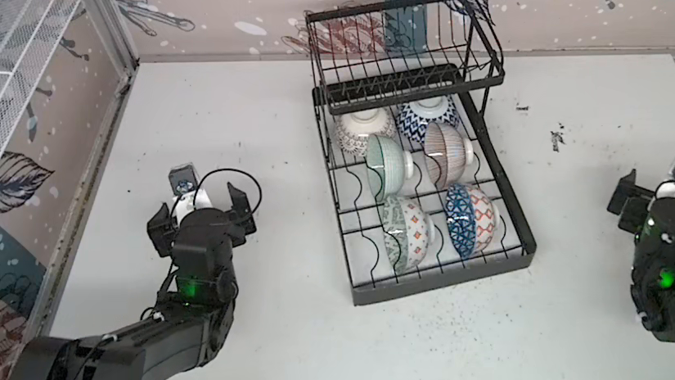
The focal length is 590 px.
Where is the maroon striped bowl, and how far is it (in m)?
(447, 155), 0.951 m
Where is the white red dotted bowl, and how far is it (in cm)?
(356, 129), 103.5 cm
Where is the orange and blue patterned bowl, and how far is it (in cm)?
(416, 116), 104.7 cm
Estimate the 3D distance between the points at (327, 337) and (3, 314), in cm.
48.2
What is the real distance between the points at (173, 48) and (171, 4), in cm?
11.3
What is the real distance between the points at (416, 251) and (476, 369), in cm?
18.3
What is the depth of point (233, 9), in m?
1.194
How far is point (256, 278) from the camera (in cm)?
91.3
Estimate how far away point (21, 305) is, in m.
0.919
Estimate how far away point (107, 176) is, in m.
1.069
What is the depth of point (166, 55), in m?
1.263
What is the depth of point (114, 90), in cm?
123.8
